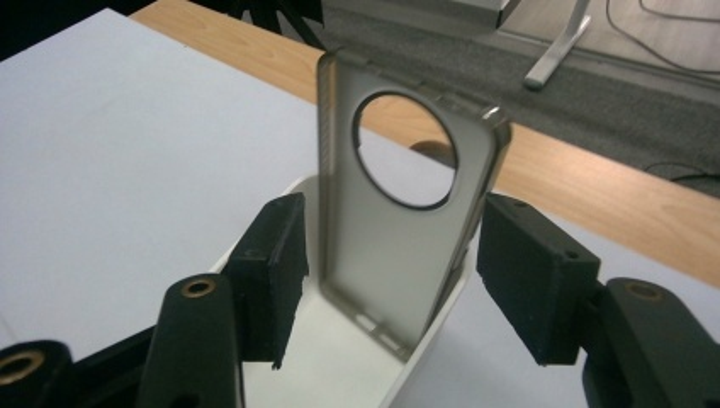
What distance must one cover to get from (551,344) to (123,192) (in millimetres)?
361

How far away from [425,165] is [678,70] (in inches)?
60.08

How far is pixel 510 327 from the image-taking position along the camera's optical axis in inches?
9.13

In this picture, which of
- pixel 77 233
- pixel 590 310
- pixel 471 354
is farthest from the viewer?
pixel 77 233

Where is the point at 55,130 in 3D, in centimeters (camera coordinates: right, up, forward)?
(-32.5, 7.8, 39.1)

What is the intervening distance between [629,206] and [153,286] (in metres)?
0.378

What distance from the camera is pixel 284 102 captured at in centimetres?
38.2

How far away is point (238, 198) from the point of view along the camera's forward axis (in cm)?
31.5

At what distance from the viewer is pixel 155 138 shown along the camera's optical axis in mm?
369

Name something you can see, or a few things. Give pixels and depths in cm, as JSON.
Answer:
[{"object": "white bin", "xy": [357, 364], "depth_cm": 22.5}]

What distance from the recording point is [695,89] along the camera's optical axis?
1245 millimetres

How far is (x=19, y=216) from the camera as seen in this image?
1.064 feet

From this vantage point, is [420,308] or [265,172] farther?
[265,172]

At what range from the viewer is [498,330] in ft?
0.759

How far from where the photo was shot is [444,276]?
167mm

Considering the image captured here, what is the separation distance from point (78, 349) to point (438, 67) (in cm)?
141.2

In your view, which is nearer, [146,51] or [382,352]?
[382,352]

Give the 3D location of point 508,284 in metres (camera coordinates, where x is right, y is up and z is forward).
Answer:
(0.035, -0.019, 0.087)
